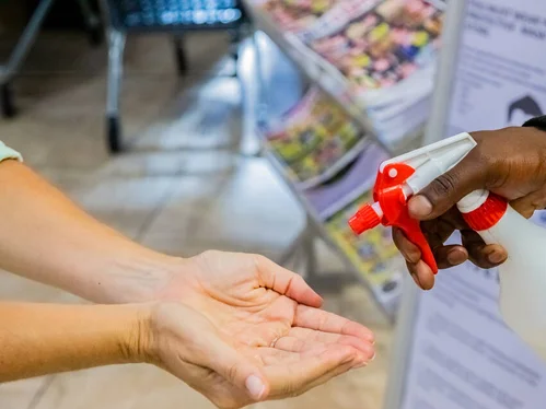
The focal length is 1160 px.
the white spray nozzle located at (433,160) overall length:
4 in
